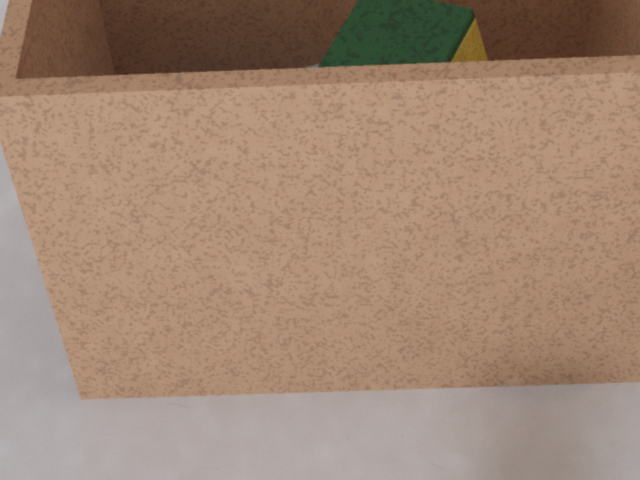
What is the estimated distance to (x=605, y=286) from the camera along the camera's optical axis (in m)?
0.651

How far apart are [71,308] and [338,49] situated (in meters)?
0.185

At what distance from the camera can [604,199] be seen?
1.983 feet

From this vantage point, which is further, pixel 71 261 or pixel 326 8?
pixel 326 8

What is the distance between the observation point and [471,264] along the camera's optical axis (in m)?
0.638

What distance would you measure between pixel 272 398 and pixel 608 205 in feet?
0.705

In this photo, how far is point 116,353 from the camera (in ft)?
2.261

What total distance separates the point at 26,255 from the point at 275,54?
18.9 cm

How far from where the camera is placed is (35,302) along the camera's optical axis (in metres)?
0.766

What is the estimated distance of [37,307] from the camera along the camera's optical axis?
2.506 feet

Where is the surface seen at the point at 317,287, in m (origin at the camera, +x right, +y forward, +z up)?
(-0.001, 0.650, -0.023)

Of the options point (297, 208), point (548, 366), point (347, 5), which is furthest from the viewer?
point (347, 5)

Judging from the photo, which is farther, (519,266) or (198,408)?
(198,408)

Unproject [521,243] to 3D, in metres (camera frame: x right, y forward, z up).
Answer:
(0.094, 0.627, -0.002)

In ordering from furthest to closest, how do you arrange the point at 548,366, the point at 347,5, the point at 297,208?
the point at 347,5 → the point at 548,366 → the point at 297,208

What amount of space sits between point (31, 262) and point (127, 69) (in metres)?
0.127

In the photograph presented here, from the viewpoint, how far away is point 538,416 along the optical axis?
700 mm

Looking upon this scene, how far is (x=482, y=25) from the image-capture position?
30.35 inches

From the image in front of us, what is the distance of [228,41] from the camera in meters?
0.779

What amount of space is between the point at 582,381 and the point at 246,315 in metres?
0.185

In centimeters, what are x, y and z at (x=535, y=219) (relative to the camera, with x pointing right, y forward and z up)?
(9.9, 61.4, 0.9)

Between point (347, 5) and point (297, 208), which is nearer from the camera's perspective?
point (297, 208)

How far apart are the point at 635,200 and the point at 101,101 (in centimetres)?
24.2
